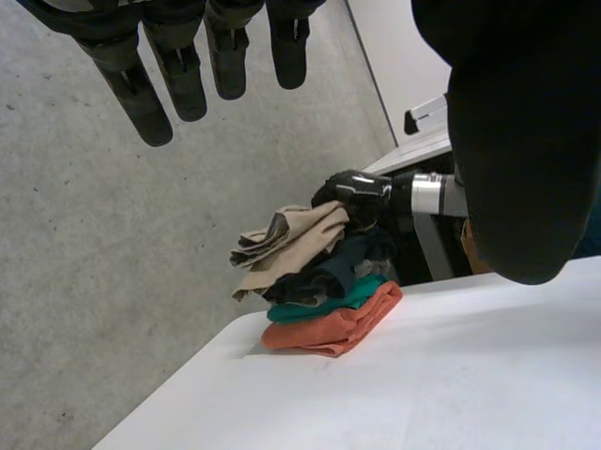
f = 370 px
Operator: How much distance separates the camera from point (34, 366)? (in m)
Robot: 0.586m
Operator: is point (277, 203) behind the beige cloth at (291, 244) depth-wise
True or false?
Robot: True
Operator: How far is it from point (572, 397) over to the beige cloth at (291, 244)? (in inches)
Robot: 14.8in
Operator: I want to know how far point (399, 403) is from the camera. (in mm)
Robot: 433mm
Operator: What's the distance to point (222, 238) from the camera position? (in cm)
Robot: 100.3cm
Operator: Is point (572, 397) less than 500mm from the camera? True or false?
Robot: True
